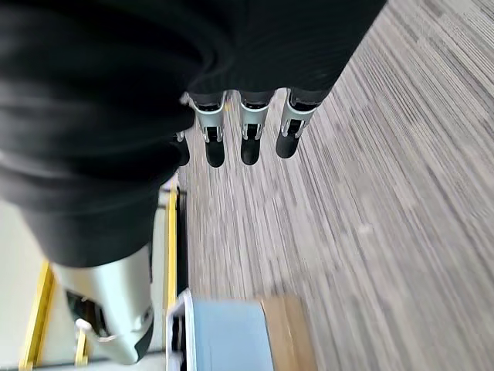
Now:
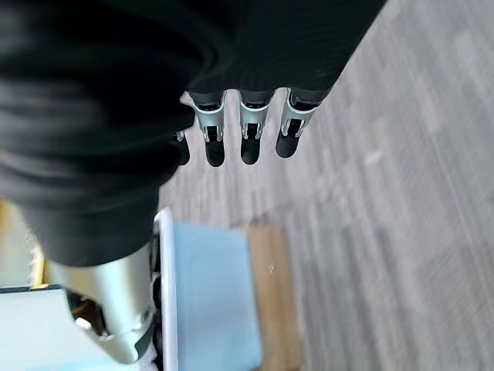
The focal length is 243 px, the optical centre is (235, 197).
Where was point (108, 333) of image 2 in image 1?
on the gripper
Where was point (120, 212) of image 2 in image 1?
on the gripper
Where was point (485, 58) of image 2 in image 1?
[441, 145]
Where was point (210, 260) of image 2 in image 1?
[226, 336]
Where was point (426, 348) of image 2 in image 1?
out of view
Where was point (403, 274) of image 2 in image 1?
[412, 349]
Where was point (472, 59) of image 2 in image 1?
[429, 147]
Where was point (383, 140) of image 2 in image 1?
[371, 215]
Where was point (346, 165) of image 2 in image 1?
[344, 237]
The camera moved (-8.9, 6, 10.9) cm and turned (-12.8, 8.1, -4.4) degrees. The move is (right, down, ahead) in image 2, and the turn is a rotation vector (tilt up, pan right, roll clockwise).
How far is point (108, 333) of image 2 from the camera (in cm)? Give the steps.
Same point in image 1: it moves with the camera, so can't triangulate
Depth by eye ~ 9.0 cm
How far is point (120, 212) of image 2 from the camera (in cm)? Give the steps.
Same point in image 1: it moves with the camera, so can't triangulate
Depth by eye ~ 6.3 cm
